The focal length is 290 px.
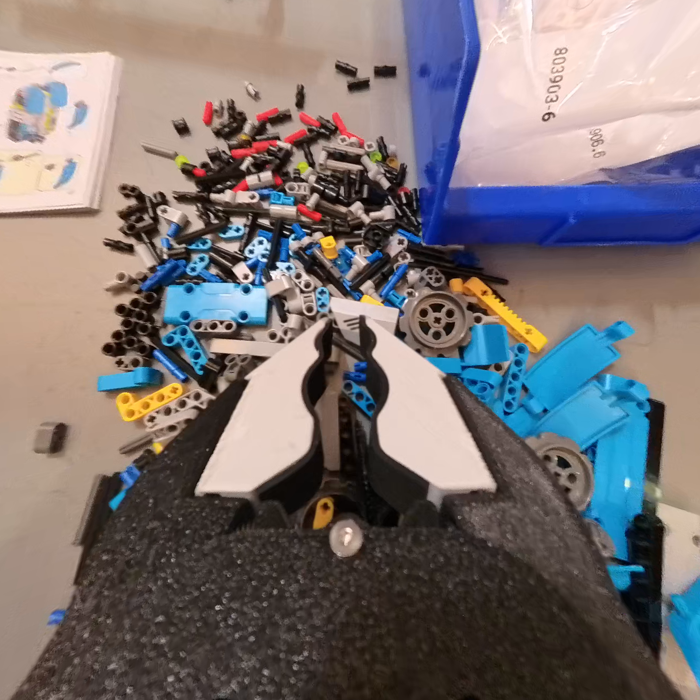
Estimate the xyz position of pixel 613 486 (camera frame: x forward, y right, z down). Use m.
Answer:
(0.147, 0.132, 0.068)

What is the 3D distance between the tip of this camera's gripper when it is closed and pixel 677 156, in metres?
0.208

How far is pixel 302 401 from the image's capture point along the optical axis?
0.086 metres

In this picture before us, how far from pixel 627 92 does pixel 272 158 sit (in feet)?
0.580

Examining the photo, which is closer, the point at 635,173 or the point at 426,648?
the point at 426,648

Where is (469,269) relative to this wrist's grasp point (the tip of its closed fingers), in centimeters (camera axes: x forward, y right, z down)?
(2.2, 7.2, -3.3)

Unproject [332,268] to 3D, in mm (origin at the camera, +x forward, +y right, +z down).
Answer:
(170, -10, -47)

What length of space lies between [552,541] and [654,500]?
151 millimetres

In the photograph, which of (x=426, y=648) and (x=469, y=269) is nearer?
(x=426, y=648)

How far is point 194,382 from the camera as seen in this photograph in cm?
16.2

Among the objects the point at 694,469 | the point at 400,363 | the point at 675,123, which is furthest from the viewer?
the point at 694,469

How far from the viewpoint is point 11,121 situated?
7.60 inches

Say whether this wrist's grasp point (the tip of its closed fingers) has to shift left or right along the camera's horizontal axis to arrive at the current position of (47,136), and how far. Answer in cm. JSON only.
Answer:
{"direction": "left", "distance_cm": 19.7}

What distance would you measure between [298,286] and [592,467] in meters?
0.182

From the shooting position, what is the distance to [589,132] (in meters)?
0.143

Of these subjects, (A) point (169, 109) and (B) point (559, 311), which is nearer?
(B) point (559, 311)

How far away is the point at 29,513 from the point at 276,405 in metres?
0.165

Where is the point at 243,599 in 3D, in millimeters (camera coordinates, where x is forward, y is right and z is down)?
(44, -16, 38)

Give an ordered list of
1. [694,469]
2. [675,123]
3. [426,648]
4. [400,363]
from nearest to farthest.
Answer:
[426,648] → [400,363] → [675,123] → [694,469]

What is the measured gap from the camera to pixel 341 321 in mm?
160

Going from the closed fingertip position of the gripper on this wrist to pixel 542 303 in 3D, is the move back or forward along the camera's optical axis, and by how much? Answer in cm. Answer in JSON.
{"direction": "forward", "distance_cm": 2.4}

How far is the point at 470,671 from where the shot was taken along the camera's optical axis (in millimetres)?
38

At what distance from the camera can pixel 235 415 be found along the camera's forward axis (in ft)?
0.266

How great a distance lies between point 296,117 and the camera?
204 mm

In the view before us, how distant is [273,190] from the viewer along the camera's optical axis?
0.608 ft

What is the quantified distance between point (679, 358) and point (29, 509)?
0.359 m

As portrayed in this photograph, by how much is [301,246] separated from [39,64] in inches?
9.32
